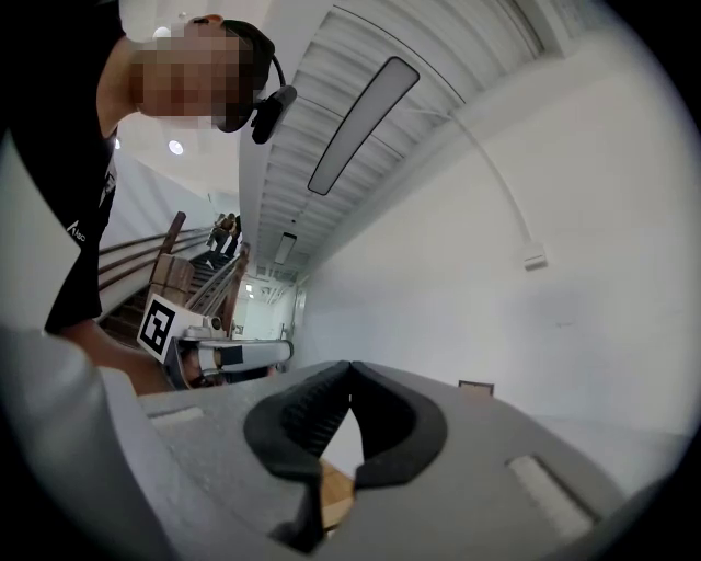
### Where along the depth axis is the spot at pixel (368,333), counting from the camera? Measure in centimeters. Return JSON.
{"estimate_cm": 129.4}

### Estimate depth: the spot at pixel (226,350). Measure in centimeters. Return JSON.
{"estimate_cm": 13.6}

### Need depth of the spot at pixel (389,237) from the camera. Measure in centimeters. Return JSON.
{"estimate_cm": 133.6}

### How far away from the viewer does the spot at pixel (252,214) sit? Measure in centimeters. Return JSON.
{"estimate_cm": 205.2}

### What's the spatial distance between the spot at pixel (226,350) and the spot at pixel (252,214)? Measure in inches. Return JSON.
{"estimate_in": 98.3}

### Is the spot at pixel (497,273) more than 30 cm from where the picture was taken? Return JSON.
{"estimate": true}

